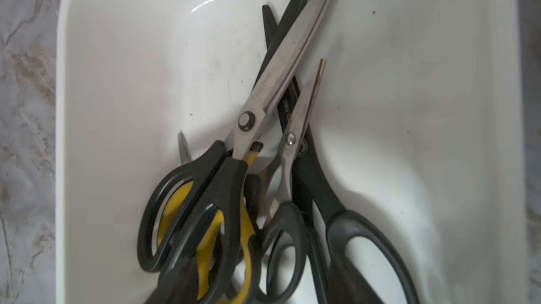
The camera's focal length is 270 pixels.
sideways move to the storage box near (132, 41) = 0.076 metres to the left
fingertip centering move for the heaped scissors near (247, 121) = 0.009 metres to the left, then 0.031 metres up
the heaped scissors near (247, 121) approach depth from the jaw tips = 0.046 metres
in-hand camera vertical offset from the gripper's centerline to the storage box near (132, 41) = 0.054 metres up
the storage box near (132, 41) ahead of fingertips along the tool axis = 0.092 metres
